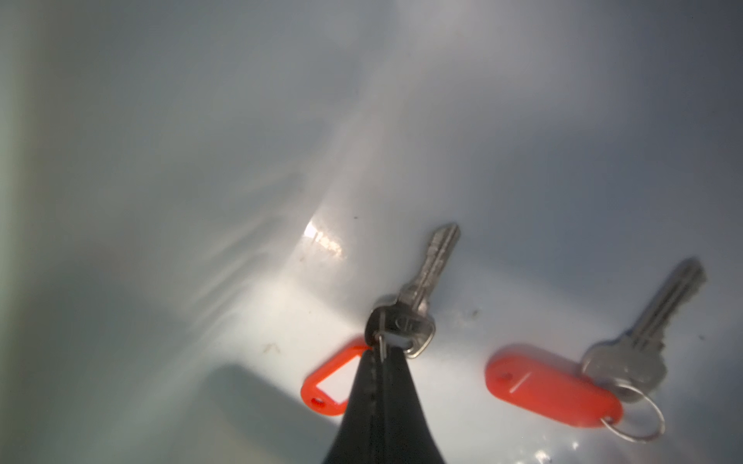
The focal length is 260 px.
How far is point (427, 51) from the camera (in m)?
0.064
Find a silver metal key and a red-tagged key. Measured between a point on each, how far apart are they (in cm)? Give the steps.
Silver metal key: at (406, 319), depth ≈ 8.9 cm
Red-tagged key: at (522, 381), depth ≈ 9.1 cm
Gap across the image ≈ 4.6 cm
Depth gap = 9.1 - 8.9 = 0.2 cm
Straight-line distance = √(gap across the image² + depth gap²) = √(4.6² + 0.2²) = 4.6 cm
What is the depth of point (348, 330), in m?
0.099
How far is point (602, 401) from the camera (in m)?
0.088
